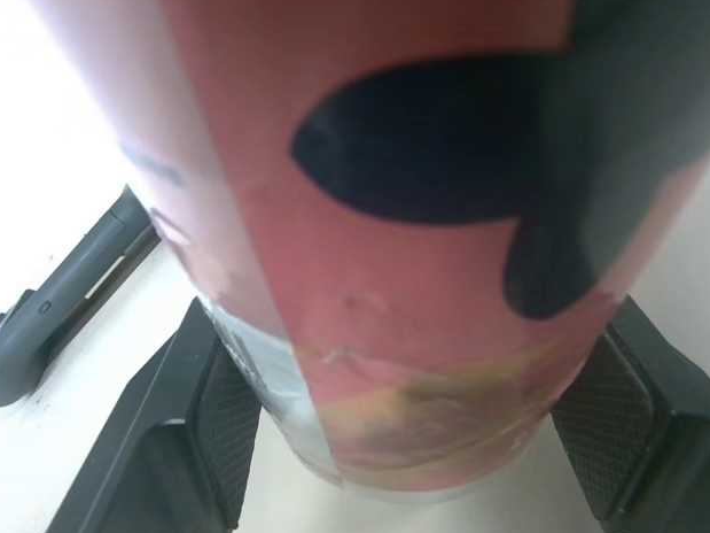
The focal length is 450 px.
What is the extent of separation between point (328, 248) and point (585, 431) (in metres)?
0.05

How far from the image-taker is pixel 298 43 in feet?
0.12

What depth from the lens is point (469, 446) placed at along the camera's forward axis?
0.06 metres

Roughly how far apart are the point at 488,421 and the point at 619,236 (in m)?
0.03

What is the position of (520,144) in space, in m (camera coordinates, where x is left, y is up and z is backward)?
(-0.015, 0.011, -0.041)

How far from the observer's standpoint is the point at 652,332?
64 mm

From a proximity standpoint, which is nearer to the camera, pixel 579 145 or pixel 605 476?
pixel 579 145

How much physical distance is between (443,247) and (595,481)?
49mm

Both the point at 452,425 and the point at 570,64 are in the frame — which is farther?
the point at 452,425

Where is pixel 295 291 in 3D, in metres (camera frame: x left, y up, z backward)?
(0.007, -0.003, -0.054)

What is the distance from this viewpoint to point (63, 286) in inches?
8.98

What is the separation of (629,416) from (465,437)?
2.2 cm

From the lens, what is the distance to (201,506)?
0.06 meters

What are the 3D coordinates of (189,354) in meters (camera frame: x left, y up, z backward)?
(0.023, -0.012, -0.064)

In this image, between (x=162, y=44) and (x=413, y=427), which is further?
(x=413, y=427)

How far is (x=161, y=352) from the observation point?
64mm

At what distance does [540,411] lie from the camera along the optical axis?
0.07m

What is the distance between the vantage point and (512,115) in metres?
0.04

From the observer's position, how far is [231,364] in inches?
2.70
